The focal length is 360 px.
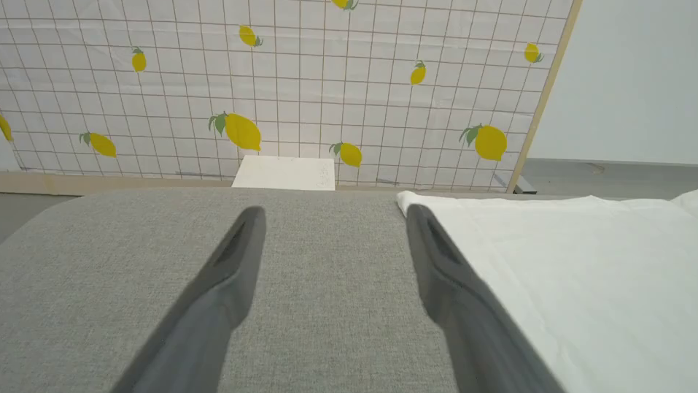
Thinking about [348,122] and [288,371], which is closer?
[288,371]

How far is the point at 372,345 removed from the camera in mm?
216

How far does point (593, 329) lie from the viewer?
0.237 meters

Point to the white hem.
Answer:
(622, 292)

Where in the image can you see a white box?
(286, 173)

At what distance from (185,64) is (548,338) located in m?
0.781

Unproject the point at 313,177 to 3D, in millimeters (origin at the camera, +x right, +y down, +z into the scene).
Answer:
(-80, -43, 806)

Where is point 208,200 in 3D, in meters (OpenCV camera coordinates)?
(-0.138, 0.004, 0.345)

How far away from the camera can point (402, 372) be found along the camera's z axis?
202mm

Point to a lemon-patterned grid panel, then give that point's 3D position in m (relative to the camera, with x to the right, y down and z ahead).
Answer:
(265, 51), at (-0.175, -0.302, 0.732)

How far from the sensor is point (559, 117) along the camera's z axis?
1.064 meters

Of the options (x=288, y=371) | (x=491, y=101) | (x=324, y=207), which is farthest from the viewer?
(x=491, y=101)

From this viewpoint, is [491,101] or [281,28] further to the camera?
[491,101]

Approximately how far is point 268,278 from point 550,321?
19.0cm

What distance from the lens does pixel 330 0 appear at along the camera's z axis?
2.269 feet

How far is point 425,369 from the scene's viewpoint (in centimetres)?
20.5

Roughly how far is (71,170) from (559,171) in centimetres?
141.2

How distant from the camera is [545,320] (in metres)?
0.240

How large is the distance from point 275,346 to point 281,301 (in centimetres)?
3.4

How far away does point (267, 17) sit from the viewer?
27.45 inches
